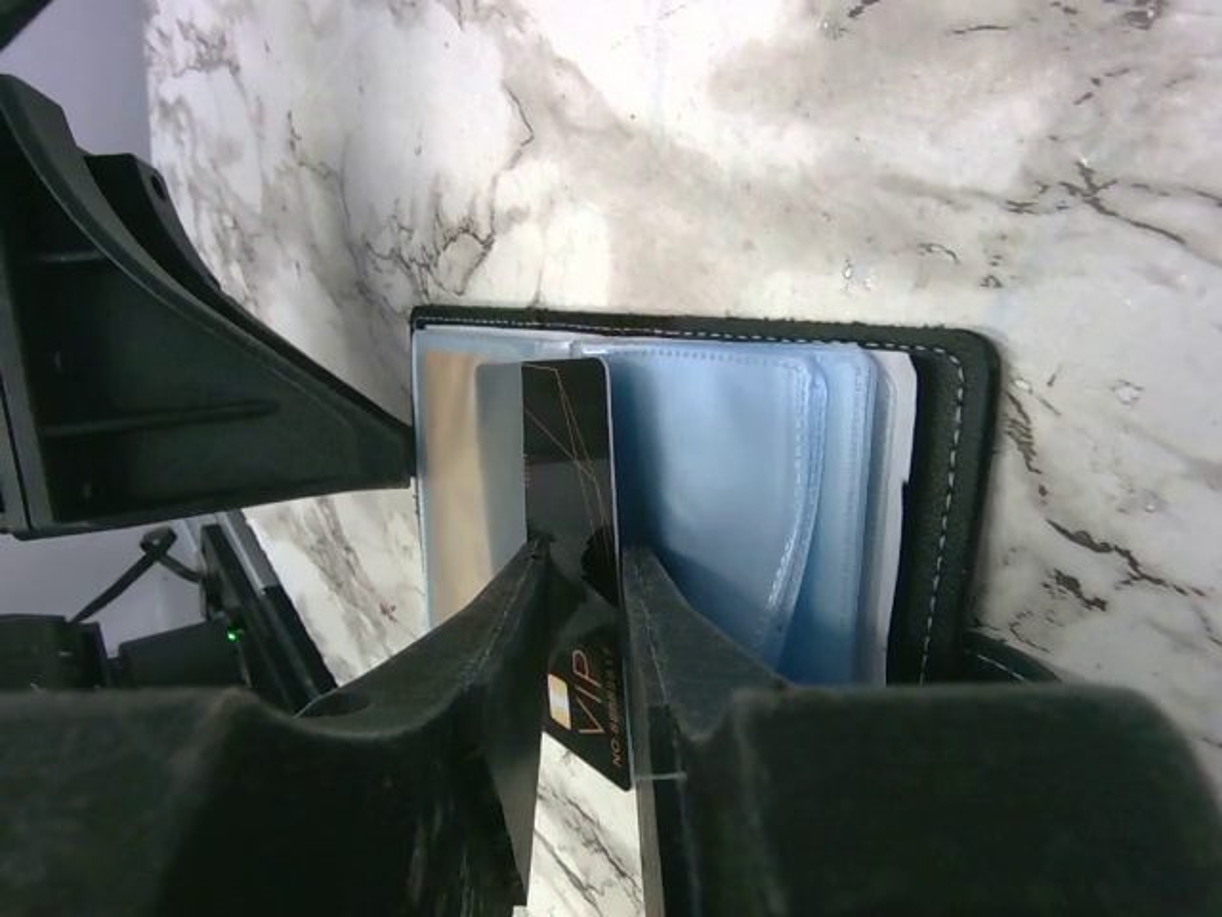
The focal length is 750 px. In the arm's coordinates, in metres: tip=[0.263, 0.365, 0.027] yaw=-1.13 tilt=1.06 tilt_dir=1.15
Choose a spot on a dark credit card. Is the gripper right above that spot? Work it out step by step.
Dark credit card: pixel (566, 396)
Spot straight below the gripper: (596, 560)
Gap right in the image ~ -0.006 m
Gap up in the image ~ 0.033 m
Image right, in the arm's axes = (cos(yaw), sin(yaw)) = (cos(-1.13), sin(-1.13)) = (0.427, -0.904)
Image up, in the arm's axes = (-sin(yaw), cos(yaw)) = (0.904, 0.427)
Move = gap right * image right + gap up * image up = -0.006 * (0.427, -0.904) + 0.033 * (0.904, 0.427) = (0.027, 0.020) m
New position = tip + move = (0.263, 0.365) + (0.027, 0.020) = (0.290, 0.385) m
Distance to move = sqrt(0.027**2 + 0.020**2) = 0.034 m
Lined up (within 0.02 m)? 0.034 >= 0.02, so no
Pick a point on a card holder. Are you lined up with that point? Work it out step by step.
Card holder: pixel (951, 362)
Spot straight below the gripper: (596, 560)
Gap right in the image ~ 0.067 m
Gap up in the image ~ 0.038 m
Image right, in the arm's axes = (cos(yaw), sin(yaw)) = (cos(-1.13), sin(-1.13)) = (0.427, -0.904)
Image up, in the arm's axes = (-sin(yaw), cos(yaw)) = (0.904, 0.427)
Move = gap right * image right + gap up * image up = 0.067 * (0.427, -0.904) + 0.038 * (0.904, 0.427) = (0.063, -0.044) m
New position = tip + move = (0.263, 0.365) + (0.063, -0.044) = (0.326, 0.321) m
Distance to move = sqrt(0.063**2 + (-0.044)**2) = 0.077 m
Lined up (within 0.02 m)? 0.077 >= 0.02, so no
